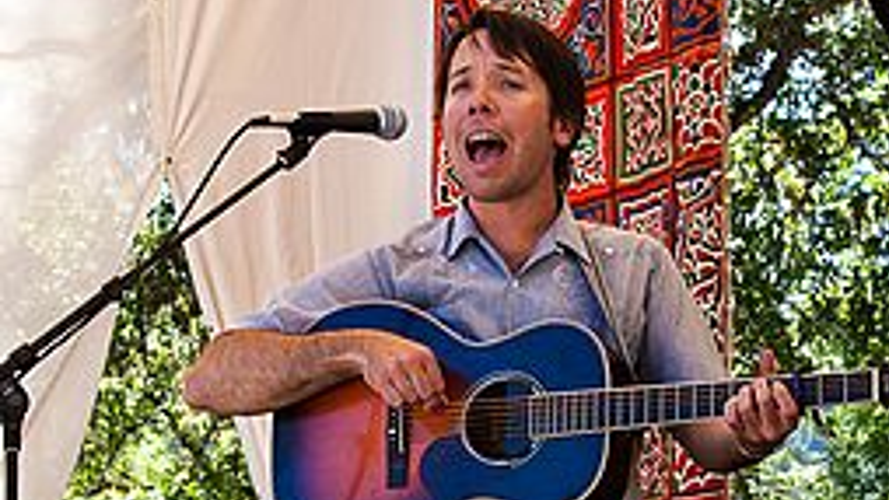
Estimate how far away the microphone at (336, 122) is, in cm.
369.9
